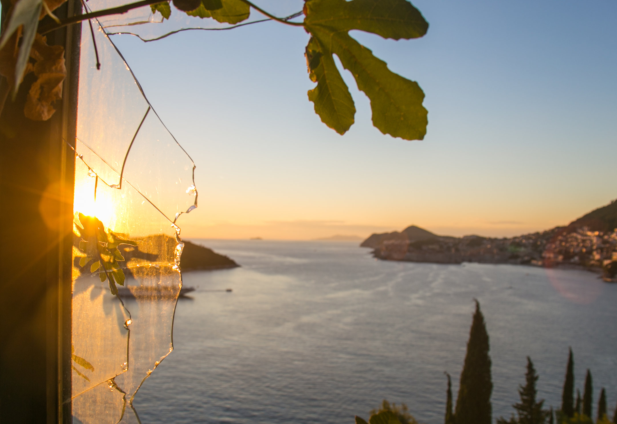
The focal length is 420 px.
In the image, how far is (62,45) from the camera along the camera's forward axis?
1.02 ft

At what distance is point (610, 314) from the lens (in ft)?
112

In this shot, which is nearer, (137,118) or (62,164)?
(62,164)

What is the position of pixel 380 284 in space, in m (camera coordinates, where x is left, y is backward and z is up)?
(-7.47, -43.30, -7.55)

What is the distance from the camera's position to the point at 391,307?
3371 cm

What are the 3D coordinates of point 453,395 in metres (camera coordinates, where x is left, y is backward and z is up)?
(-7.14, -20.34, -9.02)

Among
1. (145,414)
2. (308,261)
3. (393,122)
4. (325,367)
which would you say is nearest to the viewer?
(393,122)

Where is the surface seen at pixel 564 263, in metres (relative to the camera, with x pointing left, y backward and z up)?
(-35.93, -58.44, -7.33)

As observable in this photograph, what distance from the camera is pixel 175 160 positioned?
42cm

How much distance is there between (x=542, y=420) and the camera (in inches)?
592

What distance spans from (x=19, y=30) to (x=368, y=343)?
90.2 ft

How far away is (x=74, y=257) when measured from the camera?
0.36 m

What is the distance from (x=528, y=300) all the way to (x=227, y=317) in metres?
27.2

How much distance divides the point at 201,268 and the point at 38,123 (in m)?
43.1

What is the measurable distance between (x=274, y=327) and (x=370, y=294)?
12631 millimetres

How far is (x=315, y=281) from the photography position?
4645 centimetres

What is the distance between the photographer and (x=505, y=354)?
81.8 ft

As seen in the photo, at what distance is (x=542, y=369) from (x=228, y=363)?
687 inches

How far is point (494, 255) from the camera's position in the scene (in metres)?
64.6

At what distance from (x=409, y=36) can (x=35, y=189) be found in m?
0.28

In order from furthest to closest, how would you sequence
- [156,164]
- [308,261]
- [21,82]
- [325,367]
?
1. [308,261]
2. [325,367]
3. [156,164]
4. [21,82]

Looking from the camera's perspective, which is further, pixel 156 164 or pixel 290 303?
pixel 290 303

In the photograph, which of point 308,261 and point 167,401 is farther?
point 308,261
